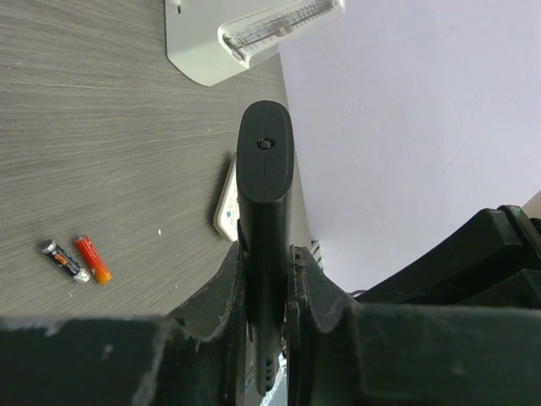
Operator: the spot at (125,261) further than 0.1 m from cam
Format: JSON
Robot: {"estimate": true}
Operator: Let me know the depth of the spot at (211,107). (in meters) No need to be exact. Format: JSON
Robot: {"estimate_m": 0.50}
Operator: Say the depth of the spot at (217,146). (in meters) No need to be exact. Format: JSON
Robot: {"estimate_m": 0.50}
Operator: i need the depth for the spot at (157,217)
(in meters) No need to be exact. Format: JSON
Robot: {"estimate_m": 0.38}
